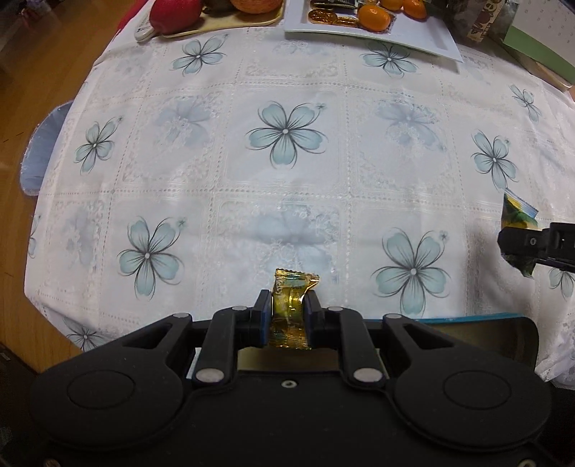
The estimated depth of the point at [244, 343] from the camera is 4 in.
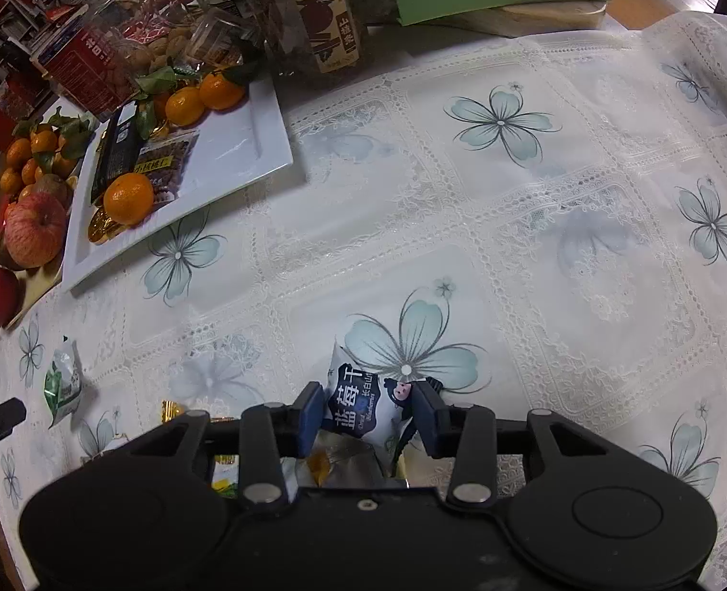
The estimated depth of the point at [661, 318] from the camera is 6 in.
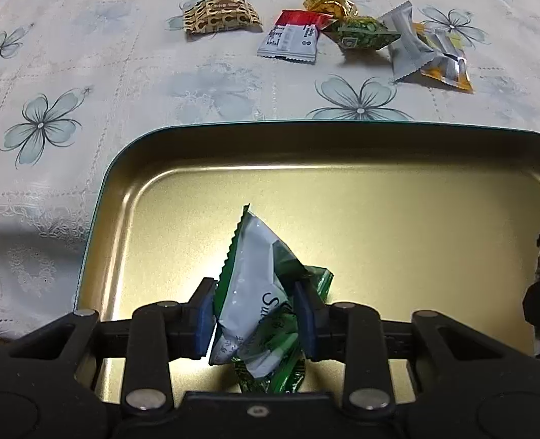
The estimated depth of the point at [55, 257] from the camera is 10 in.
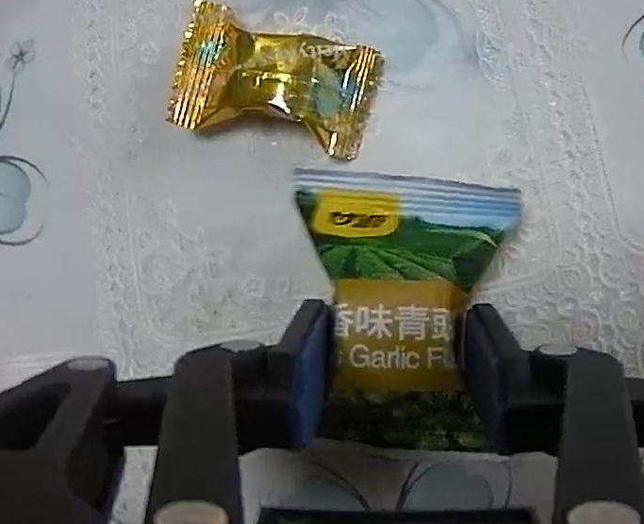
The estimated depth of the point at [138, 93] from the camera is 8 in.
